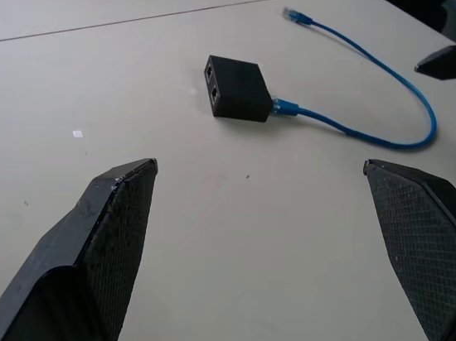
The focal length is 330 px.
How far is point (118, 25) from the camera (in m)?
0.290
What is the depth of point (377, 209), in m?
0.096
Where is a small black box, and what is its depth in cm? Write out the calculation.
Location: (240, 96)
Edge pixels: (206, 85), (268, 92)
Apparent size = √((268 − 206)² + (92 − 85)²) = 62 px
Real size ≈ 5.0 cm
Depth = focal length × real size / apparent size = 330 × 5.0 / 62 = 26.6 cm
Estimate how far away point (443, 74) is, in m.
0.268
